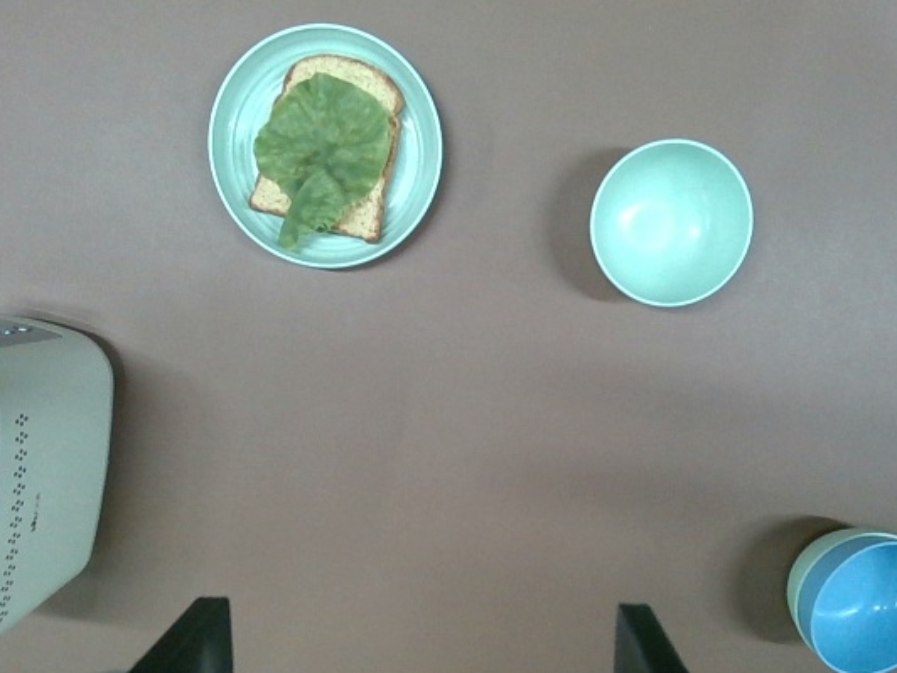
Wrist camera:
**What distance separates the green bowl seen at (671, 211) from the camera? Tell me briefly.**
Approximately 574 mm.

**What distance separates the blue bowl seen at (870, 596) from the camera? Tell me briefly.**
Approximately 628 mm.

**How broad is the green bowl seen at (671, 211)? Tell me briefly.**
The green bowl seen at (671, 211): about 135 mm.

